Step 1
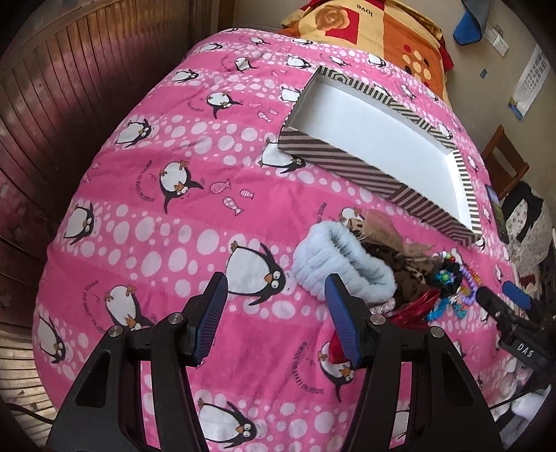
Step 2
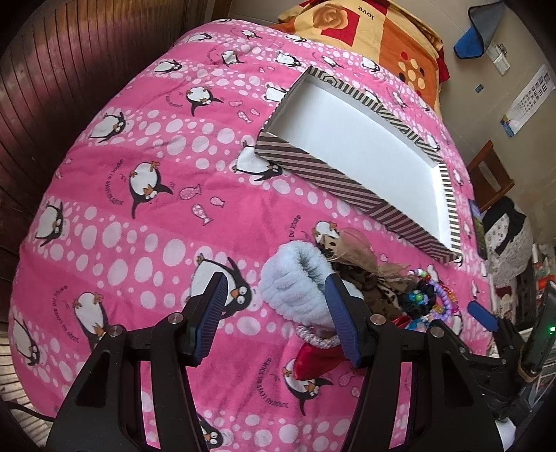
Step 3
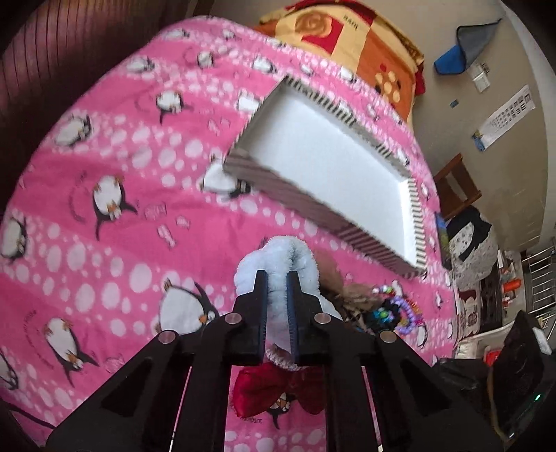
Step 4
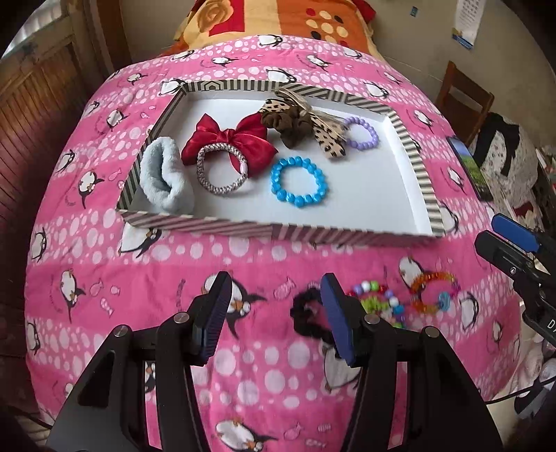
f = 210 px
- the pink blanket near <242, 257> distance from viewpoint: 187 millimetres
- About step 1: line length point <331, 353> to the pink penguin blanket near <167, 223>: 180 millimetres
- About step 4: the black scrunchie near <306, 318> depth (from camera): 150 millimetres
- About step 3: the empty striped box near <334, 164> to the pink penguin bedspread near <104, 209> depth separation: 164 millimetres
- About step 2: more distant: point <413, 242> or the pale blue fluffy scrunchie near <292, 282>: point <413, 242>
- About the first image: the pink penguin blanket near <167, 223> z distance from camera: 176 millimetres
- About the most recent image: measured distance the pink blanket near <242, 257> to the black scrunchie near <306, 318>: 76 millimetres
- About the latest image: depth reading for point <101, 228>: 179 millimetres
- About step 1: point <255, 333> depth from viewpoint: 155 millimetres
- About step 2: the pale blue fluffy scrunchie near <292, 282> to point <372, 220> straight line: 156 millimetres
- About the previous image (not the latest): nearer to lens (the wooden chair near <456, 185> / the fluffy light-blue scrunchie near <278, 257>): the fluffy light-blue scrunchie
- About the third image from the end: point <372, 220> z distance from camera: 242 millimetres
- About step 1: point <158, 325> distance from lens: 70 millimetres
